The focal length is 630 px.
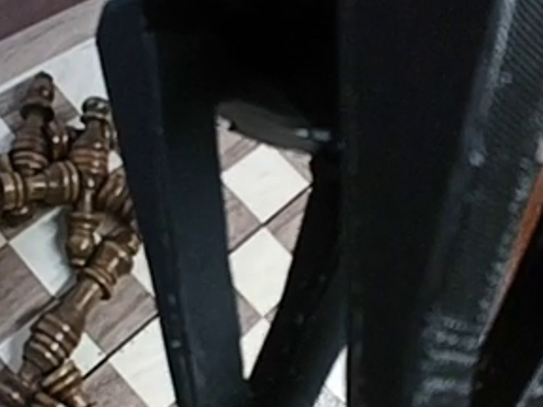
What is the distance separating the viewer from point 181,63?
0.093 metres

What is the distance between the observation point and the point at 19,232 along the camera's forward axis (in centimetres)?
23.3

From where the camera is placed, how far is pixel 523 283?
0.083m

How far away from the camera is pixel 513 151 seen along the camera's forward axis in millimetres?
51

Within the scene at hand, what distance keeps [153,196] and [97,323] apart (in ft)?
0.498

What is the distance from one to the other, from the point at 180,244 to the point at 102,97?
0.201 meters

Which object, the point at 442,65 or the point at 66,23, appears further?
the point at 66,23

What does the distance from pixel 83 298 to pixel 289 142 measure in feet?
0.437

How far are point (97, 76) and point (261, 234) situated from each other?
0.343 feet

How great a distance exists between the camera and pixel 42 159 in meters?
0.236

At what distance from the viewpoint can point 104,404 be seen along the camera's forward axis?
21.6 centimetres

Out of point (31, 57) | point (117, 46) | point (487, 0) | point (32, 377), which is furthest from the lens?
point (31, 57)

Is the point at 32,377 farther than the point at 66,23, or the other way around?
the point at 66,23

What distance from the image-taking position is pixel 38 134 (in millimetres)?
241

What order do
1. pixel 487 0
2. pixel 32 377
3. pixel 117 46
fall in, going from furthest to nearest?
pixel 32 377 → pixel 117 46 → pixel 487 0

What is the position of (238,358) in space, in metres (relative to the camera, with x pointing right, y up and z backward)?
(-0.005, -0.024, -0.097)

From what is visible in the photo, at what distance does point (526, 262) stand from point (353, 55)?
1.74 inches

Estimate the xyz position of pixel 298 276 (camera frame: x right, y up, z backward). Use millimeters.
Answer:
(5, -13, -114)

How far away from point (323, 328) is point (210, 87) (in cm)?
4.5

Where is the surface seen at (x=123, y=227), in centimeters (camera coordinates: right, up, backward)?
(-5.9, -0.9, -24.9)

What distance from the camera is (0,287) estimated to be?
22.1 centimetres

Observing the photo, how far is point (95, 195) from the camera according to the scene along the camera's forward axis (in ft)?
0.782
